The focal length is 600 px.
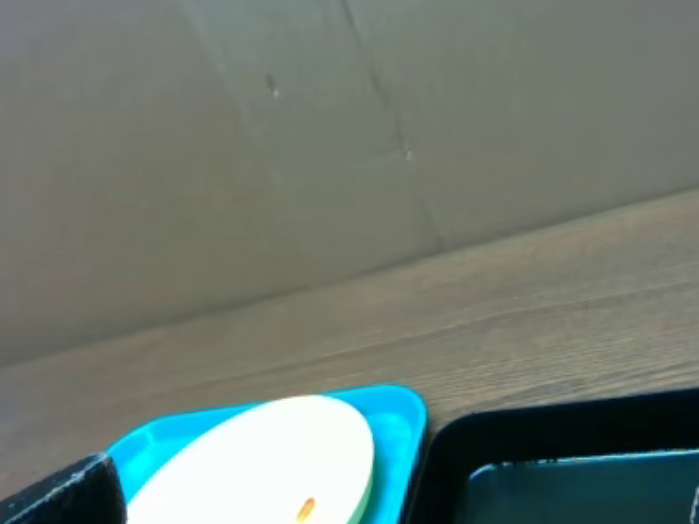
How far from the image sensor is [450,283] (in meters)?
0.582

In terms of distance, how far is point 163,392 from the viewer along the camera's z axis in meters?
0.632

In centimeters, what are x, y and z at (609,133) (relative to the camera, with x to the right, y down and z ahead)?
(24.7, -12.1, 54.6)

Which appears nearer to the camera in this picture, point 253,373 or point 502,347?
point 502,347

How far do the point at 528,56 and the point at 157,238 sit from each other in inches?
18.75

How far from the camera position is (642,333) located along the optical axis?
39.2 centimetres

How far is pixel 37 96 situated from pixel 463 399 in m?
0.577

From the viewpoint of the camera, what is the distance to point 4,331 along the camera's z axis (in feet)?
3.020

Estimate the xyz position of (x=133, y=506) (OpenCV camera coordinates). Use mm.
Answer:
(-148, 170, 427)

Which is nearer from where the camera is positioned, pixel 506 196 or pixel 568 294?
pixel 568 294

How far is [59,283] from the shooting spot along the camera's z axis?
837mm

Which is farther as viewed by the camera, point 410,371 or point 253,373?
point 253,373

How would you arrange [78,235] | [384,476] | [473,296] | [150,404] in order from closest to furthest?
[384,476] < [473,296] < [150,404] < [78,235]

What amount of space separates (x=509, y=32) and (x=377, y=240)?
257 millimetres

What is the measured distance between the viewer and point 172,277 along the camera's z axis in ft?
2.547

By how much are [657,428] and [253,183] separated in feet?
1.630

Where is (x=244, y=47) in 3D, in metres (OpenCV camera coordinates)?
(-0.101, -0.211, 0.600)

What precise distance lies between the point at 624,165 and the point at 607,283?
154 millimetres

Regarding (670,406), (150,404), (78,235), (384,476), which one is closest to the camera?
(670,406)

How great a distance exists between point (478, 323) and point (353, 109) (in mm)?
254

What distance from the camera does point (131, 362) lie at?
74.7cm

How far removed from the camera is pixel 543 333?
44.3 centimetres

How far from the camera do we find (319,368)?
53.9cm
